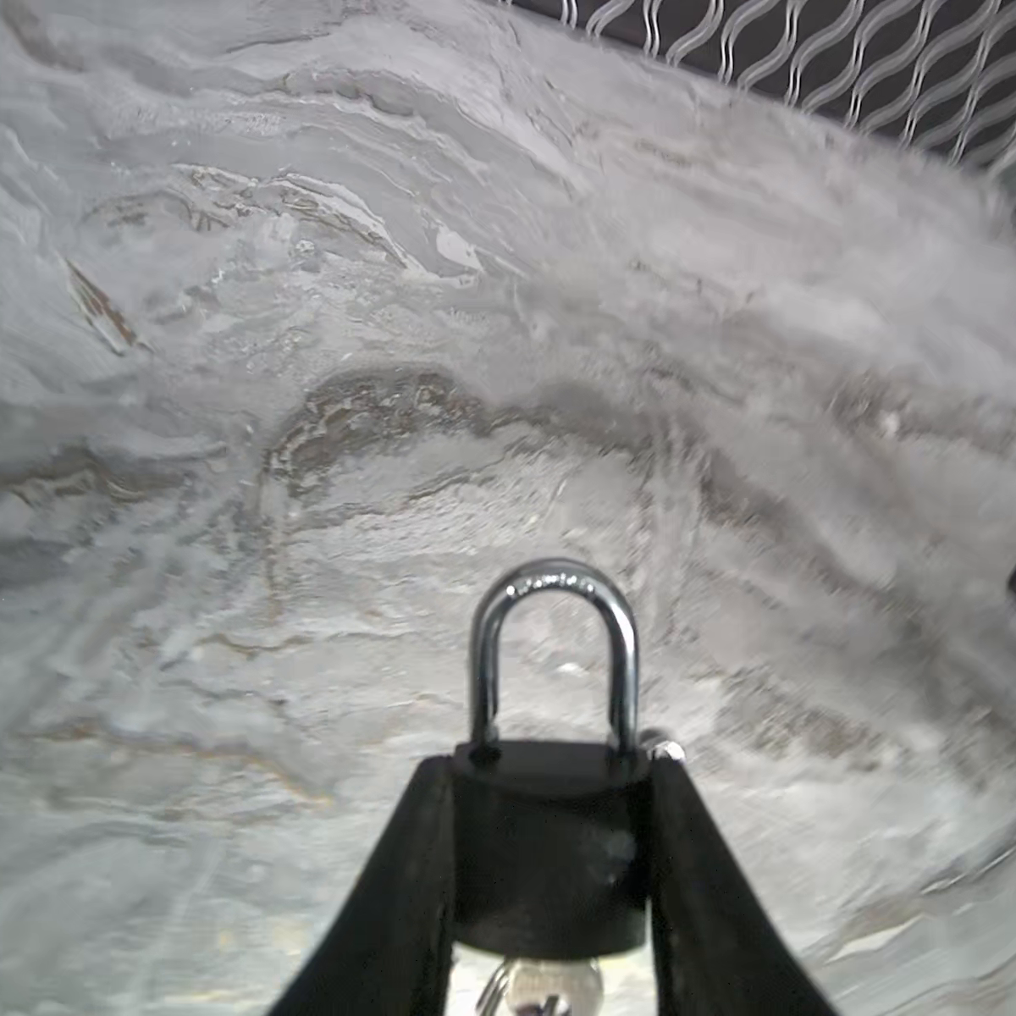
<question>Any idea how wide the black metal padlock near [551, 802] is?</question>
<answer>0.031 metres</answer>
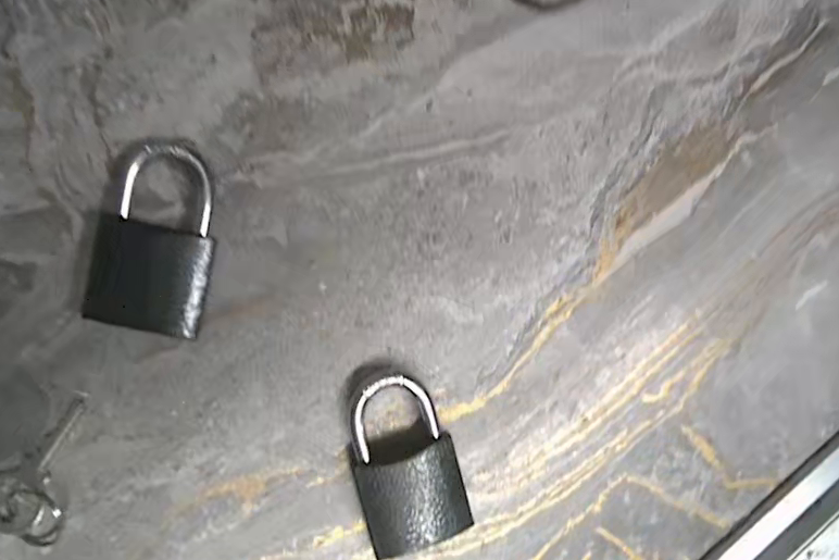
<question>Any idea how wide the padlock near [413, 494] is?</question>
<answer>0.031 metres</answer>
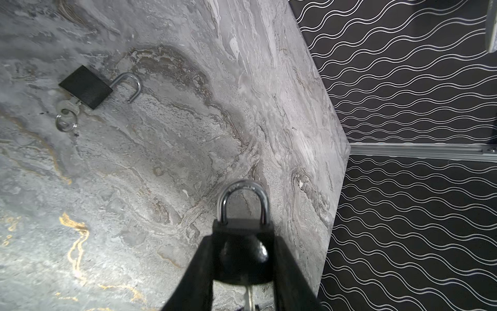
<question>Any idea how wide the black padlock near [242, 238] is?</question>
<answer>0.030 metres</answer>
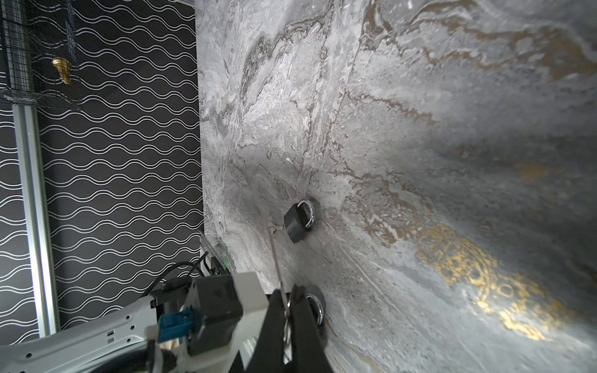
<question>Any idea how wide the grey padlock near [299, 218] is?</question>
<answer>0.030 metres</answer>
